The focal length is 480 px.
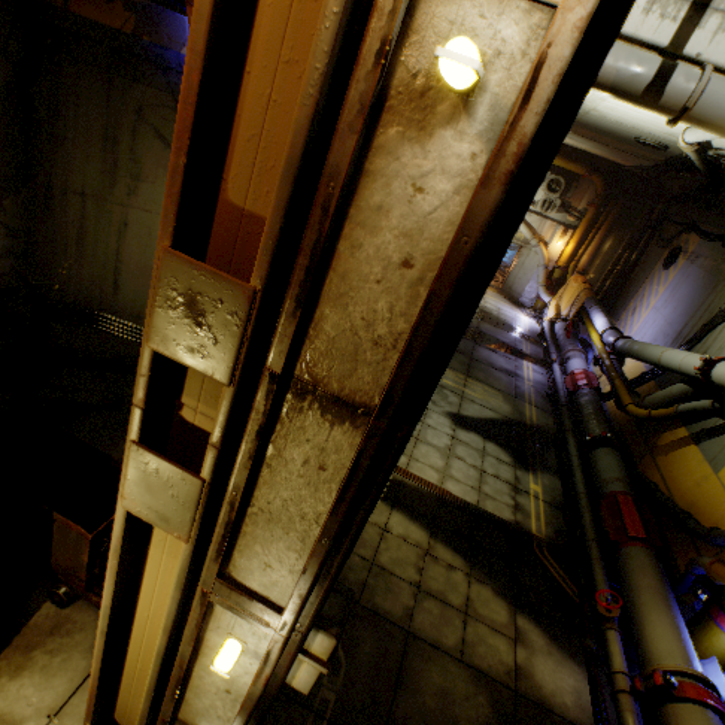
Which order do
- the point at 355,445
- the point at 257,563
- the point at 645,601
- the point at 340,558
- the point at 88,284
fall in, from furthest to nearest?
the point at 645,601 > the point at 88,284 > the point at 257,563 > the point at 340,558 > the point at 355,445

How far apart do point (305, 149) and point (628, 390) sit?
13.6 metres

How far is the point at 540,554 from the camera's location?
28.4ft

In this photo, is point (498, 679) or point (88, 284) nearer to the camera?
point (498, 679)

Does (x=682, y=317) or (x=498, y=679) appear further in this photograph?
(x=682, y=317)

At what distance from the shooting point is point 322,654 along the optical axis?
2.75m

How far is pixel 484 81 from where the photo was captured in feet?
4.83

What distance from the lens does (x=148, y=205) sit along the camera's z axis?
267 inches

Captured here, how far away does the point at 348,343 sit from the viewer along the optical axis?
1.91 meters

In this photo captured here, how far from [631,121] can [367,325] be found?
1151 centimetres

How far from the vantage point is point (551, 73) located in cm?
137

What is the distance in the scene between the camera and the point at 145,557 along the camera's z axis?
9.61 feet

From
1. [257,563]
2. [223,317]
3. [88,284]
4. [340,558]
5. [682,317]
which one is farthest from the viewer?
[682,317]

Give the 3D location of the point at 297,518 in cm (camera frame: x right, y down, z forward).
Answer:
(-32, 77, 232)

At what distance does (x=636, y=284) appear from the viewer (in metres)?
18.3

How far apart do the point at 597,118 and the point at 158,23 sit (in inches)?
404

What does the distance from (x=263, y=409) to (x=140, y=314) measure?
6462mm

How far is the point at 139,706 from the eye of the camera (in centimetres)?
363

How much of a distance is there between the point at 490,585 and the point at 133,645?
5.77 m

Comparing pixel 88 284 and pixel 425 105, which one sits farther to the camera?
pixel 88 284

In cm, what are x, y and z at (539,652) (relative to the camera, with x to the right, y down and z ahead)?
(248, 410, 683)

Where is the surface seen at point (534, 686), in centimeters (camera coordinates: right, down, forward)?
(224, 426, 634)

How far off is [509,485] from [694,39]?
25.4ft
